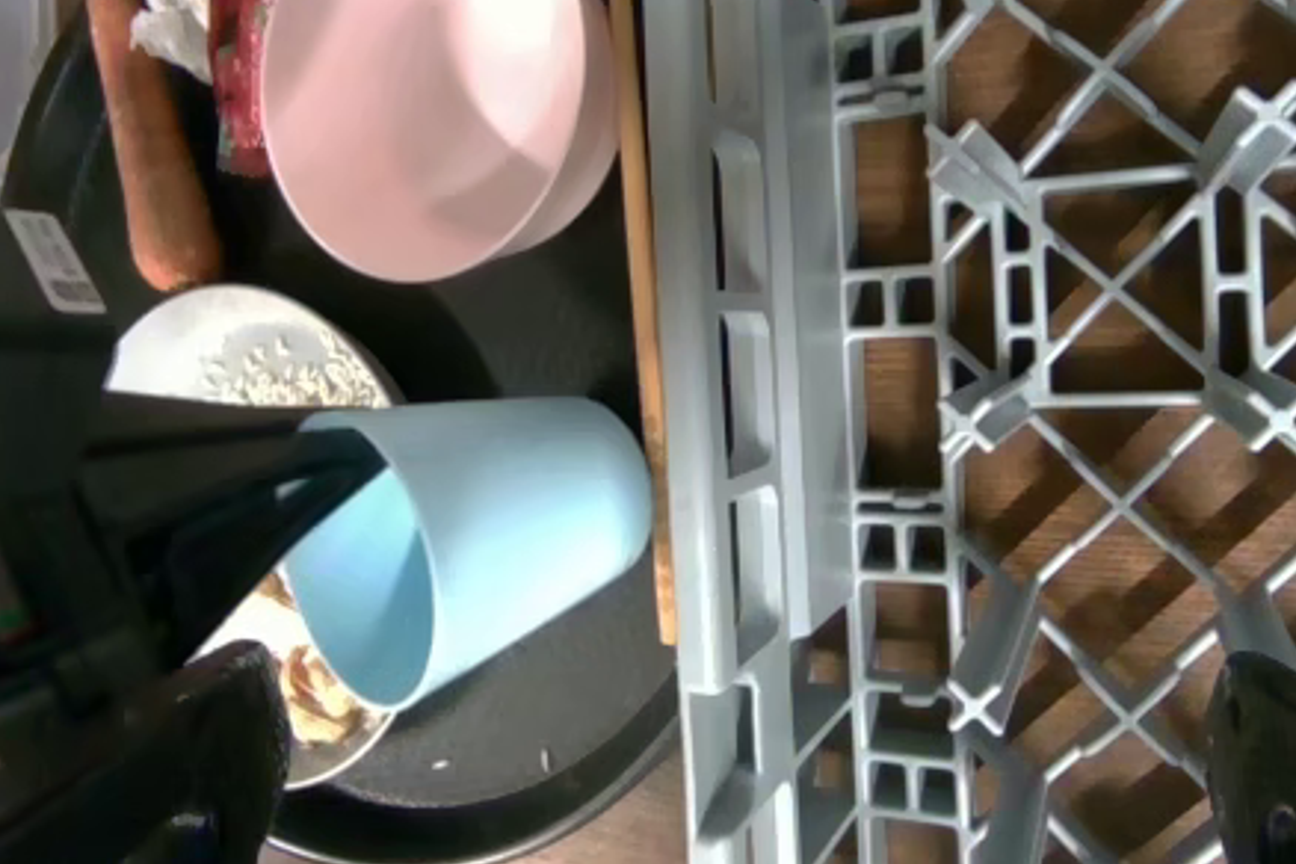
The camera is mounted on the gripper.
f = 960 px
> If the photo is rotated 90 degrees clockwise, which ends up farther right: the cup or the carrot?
the carrot
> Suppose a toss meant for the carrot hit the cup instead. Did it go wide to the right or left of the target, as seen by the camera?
right
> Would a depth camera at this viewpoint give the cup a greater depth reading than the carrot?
no
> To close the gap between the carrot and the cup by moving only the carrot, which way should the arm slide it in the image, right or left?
right
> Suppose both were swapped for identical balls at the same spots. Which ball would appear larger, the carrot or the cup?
the cup
